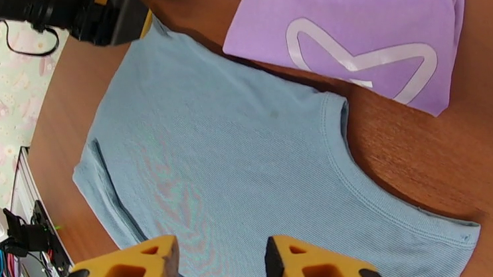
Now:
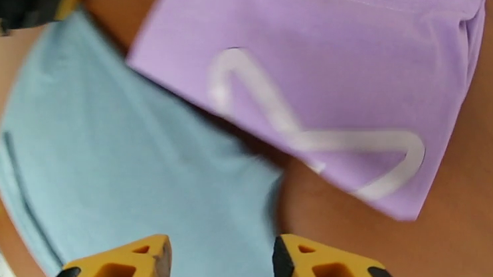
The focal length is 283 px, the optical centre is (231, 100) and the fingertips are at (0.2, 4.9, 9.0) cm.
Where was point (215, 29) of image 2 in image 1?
[283, 12]
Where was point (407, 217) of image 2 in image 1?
[441, 107]
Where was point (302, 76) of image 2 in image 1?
[344, 24]
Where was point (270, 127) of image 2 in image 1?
[332, 61]
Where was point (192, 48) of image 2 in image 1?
[270, 27]
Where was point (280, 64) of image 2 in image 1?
[329, 21]
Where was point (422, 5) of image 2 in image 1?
out of view
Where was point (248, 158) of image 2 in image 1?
[321, 95]
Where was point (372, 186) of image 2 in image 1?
[407, 87]
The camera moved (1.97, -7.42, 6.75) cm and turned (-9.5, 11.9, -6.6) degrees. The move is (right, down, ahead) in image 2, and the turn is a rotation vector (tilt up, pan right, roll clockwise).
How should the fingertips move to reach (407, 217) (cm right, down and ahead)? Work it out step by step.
Match in image 1: (441, 107)
Lens distortion: too large to triangulate
Depth by eye ≈ 12.7 cm
Right of the camera ≈ 10.4 cm
Down from the camera ≈ 6.8 cm
From the fingertips = (right, down, depth) - fingertips = (10.4, 6.8, 12.7) - (0.2, 4.9, 9.0) = (10.2, 1.9, 3.7) cm
Between the fingers? no
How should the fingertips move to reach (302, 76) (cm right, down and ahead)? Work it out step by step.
Match in image 1: (344, 24)
Lens distortion: too large to triangulate
Depth by eye ≈ 13.9 cm
Right of the camera = (x - centre x) × depth / focal length = (302 - 231) × 13.9 / 283 = 3.5 cm
Down from the camera = (y - centre y) × depth / focal length = (76 - 100) × 13.9 / 283 = -1.2 cm
From the fingertips = (right, down, depth) - fingertips = (3.5, -1.2, 13.9) - (0.2, 4.9, 9.0) = (3.3, -6.1, 4.9) cm
Between the fingers? no
